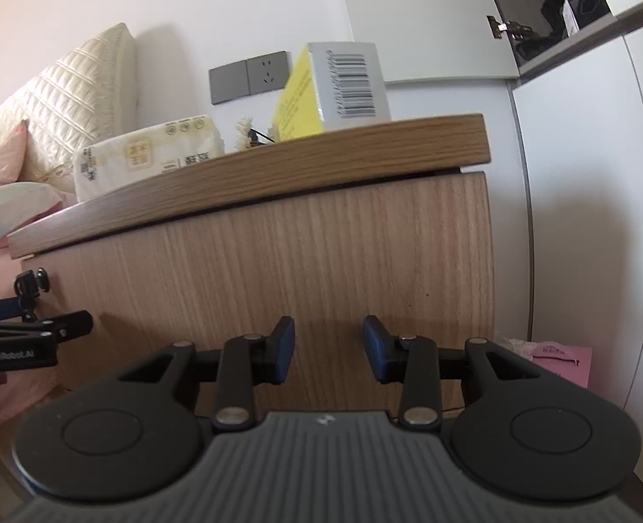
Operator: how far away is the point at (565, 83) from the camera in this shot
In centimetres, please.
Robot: 35.6 centimetres
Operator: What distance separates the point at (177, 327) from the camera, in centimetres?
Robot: 19.2 centimetres
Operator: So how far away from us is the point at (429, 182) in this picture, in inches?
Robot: 5.8 inches
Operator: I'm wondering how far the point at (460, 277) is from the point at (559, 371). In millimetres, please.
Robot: 421 millimetres
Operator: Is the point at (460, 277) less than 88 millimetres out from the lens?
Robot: no
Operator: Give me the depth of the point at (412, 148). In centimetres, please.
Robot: 13.9 centimetres
